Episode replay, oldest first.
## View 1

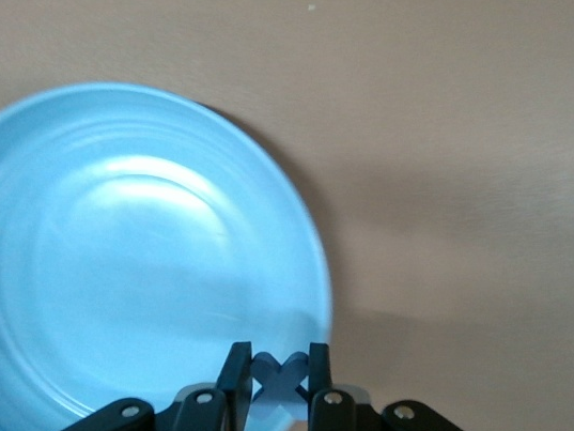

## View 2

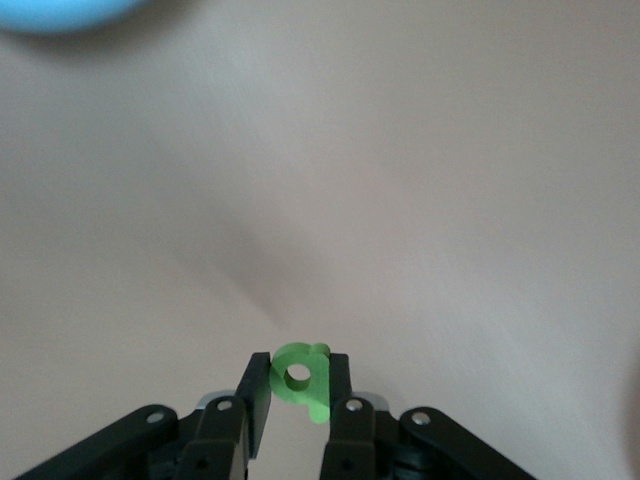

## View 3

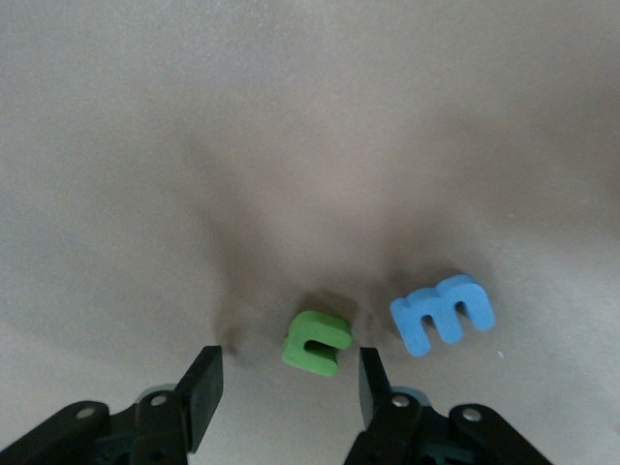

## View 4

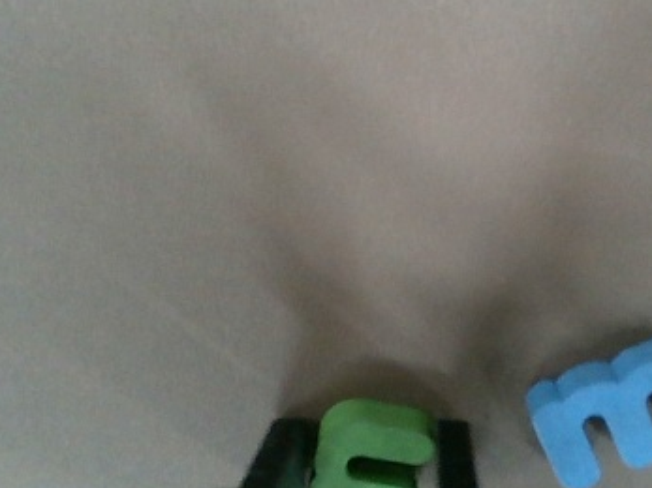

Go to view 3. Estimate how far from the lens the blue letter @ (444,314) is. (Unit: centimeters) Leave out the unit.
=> 14.2
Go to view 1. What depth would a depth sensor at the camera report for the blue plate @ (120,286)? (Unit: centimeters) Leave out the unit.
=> 21.6
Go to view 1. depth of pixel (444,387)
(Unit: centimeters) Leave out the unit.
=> 20.9
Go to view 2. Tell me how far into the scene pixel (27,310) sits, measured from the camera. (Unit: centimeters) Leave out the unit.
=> 23.8
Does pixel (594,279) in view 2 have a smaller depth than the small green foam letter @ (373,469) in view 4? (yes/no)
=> No.
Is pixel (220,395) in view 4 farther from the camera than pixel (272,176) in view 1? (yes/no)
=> No.
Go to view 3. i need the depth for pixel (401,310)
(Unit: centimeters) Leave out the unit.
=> 14.1
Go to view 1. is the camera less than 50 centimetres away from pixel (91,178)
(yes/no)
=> Yes.
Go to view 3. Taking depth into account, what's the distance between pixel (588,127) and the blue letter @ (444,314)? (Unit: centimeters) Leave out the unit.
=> 8.2
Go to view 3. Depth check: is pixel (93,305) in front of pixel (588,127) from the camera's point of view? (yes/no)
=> No.
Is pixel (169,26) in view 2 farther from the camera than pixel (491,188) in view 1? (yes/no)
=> Yes.
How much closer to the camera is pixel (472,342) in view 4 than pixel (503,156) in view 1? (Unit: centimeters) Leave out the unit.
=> 4.4
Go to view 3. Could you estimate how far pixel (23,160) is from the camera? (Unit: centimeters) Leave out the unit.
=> 13.0
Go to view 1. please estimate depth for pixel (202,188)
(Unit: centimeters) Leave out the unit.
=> 20.4
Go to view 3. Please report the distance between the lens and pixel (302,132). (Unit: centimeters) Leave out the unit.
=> 12.8
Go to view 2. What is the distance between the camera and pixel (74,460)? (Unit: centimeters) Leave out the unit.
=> 9.2
